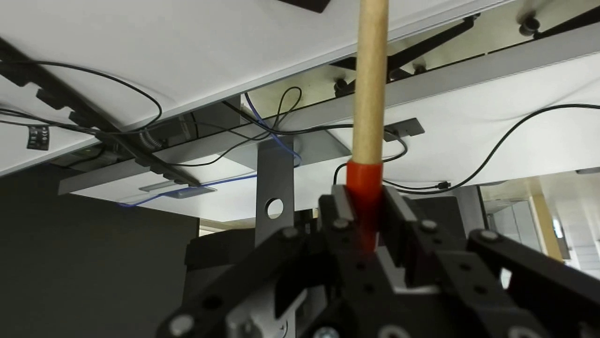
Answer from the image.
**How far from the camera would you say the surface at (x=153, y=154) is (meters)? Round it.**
0.72

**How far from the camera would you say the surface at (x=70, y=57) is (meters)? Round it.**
0.42

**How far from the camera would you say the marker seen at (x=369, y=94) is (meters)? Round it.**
0.15

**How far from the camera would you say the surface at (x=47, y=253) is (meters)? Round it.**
0.98

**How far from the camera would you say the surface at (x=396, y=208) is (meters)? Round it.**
0.14

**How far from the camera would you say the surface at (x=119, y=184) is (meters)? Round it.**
0.89

